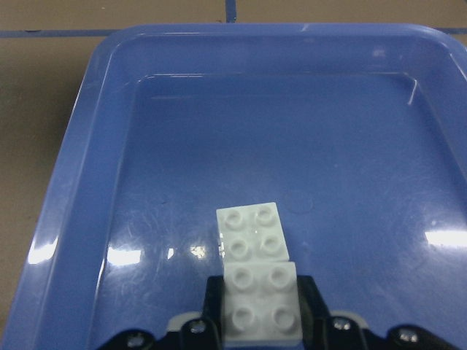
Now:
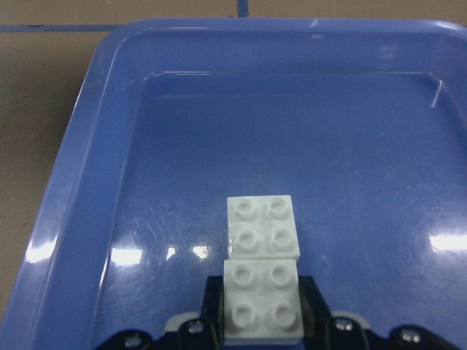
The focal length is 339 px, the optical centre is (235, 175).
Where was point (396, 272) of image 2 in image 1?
[371, 255]
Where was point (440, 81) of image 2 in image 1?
[415, 80]
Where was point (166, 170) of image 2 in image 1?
[159, 166]
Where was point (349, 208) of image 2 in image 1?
[329, 199]
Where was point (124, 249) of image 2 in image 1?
[122, 238]
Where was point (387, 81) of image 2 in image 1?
[366, 81]
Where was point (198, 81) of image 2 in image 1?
[189, 82]
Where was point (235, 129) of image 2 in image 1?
[224, 127]
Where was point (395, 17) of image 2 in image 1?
[376, 20]
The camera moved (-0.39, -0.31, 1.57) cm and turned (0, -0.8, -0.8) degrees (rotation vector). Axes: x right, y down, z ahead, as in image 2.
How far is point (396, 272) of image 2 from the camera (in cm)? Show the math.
Match in image 1: (371, 255)
Lens distortion: small
Without the rotation = (371, 255) rotated by (0, 0.8, 0.8) degrees = (375, 257)
Parallax in x = 375 - 396 = -21 px
Pixels from centre = 375 - 235 = 140 px
Depth = (focal length · move right - pixels from centre · move ahead) / parallax = (339 · (-0.39) - 140 · 1.57) / (-21) = (-132.21 - 219.8) / (-21) = -352.01 / (-21) = 16.8 cm
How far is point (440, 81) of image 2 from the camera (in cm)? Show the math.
Match in image 1: (415, 80)
Lens distortion: small
Without the rotation = (415, 80) rotated by (0, 0.8, 0.8) degrees = (422, 82)
Parallax in x = 422 - 440 = -18 px
Pixels from centre = 422 - 235 = 187 px
Depth = (focal length · move right - pixels from centre · move ahead) / parallax = (339 · (-0.39) - 187 · 1.57) / (-18) = (-132.21 - 293.59) / (-18) = -425.8 / (-18) = 23.7 cm
